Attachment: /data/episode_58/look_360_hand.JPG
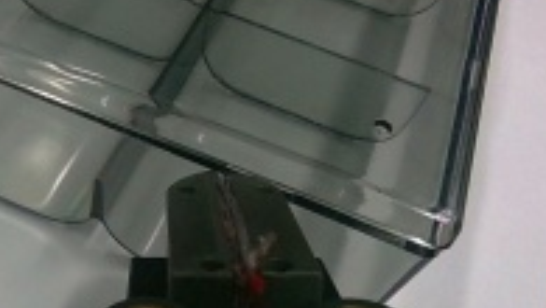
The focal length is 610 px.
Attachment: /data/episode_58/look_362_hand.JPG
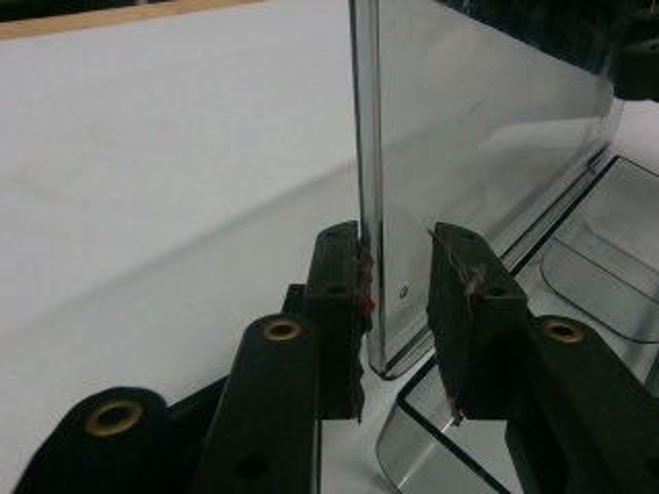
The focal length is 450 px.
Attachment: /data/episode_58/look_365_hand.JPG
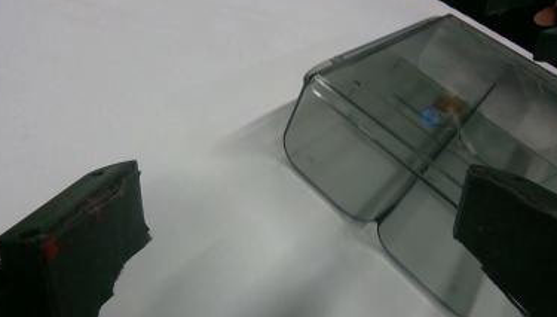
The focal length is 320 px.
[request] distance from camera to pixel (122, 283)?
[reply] Roughly 10.8 cm
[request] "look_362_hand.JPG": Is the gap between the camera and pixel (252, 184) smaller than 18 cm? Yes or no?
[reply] No
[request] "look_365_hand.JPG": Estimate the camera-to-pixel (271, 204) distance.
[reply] Roughly 14.8 cm
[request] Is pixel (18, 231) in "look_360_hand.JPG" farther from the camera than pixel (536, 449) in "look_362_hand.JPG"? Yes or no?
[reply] Yes
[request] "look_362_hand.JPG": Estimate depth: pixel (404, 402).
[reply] Roughly 10.4 cm
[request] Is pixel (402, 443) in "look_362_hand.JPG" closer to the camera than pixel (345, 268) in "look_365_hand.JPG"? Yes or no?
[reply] Yes
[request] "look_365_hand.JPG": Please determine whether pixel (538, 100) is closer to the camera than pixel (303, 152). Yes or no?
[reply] No
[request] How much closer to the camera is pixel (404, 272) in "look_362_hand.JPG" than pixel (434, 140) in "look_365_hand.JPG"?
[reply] 10.8 cm
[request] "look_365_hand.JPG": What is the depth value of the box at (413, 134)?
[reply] Roughly 21.3 cm
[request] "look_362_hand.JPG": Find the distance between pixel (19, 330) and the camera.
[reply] Roughly 16.0 cm
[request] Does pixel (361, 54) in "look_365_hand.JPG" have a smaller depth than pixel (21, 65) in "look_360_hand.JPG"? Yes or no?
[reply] No
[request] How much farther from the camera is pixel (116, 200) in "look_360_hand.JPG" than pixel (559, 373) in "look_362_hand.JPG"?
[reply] 6.0 cm
